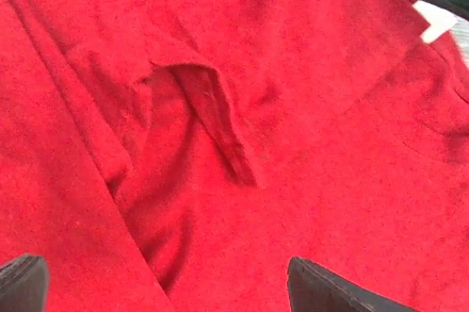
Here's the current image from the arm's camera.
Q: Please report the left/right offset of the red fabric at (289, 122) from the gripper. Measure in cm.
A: 7.4 centimeters right
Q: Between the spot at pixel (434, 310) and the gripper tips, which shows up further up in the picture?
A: the gripper tips
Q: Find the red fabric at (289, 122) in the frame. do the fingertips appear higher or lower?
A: lower
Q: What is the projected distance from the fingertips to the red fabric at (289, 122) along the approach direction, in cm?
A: 12.6 centimeters
